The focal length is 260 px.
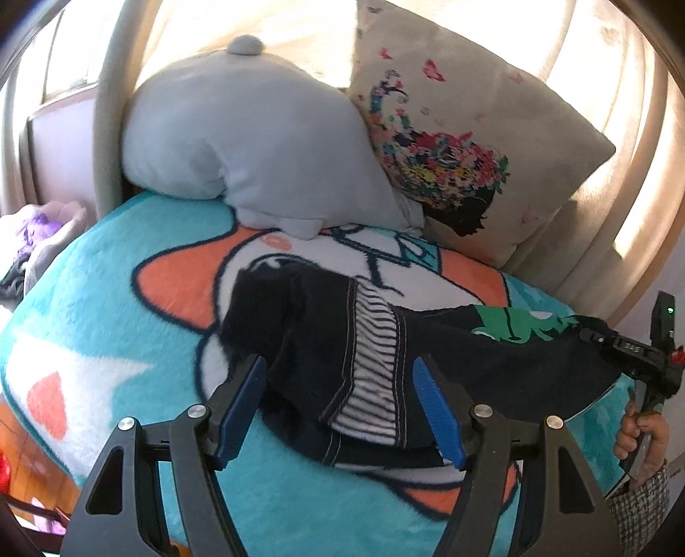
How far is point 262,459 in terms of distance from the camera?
128mm

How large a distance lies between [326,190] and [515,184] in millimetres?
234

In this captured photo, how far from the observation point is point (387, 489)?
13.1cm

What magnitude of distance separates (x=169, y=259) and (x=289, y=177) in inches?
5.94

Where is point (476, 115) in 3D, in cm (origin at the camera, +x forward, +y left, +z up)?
(20.8, -14.6, 18.4)

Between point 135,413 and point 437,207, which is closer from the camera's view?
point 135,413

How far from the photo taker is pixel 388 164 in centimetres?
30.7

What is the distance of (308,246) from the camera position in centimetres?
29.3

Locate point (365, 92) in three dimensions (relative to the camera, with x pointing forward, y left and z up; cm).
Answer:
(25.2, -3.0, 23.5)

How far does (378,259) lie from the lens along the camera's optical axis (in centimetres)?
31.1

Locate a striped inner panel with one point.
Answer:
[373,369]

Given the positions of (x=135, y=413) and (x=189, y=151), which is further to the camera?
(x=189, y=151)

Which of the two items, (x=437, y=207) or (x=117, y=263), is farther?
(x=437, y=207)

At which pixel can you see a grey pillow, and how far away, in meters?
(240, 137), 0.232 meters

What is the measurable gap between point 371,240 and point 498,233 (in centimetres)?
19.1

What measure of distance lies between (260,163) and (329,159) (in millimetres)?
76

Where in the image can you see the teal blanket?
(103, 274)

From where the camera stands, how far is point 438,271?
1.078ft

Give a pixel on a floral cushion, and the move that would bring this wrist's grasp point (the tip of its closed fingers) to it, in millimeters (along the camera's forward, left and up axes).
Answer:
[463, 142], offset (107, -137, 197)

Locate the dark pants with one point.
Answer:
(343, 343)

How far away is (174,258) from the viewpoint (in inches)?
8.53

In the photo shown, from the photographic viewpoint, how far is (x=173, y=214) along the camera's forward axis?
0.262 meters
